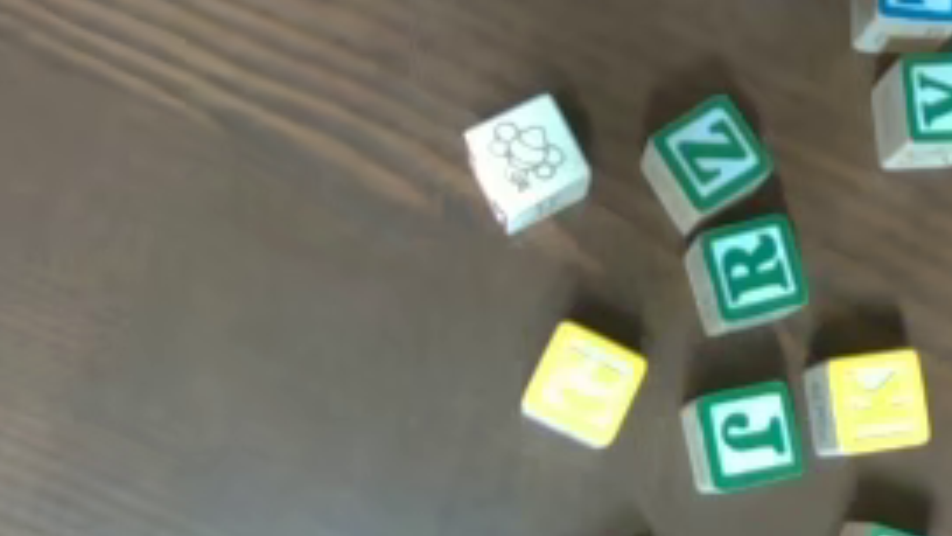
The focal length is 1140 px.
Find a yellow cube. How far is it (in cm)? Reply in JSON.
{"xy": [589, 373], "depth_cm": 35.1}
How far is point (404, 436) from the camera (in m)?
0.37
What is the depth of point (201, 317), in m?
0.37
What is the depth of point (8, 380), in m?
0.36
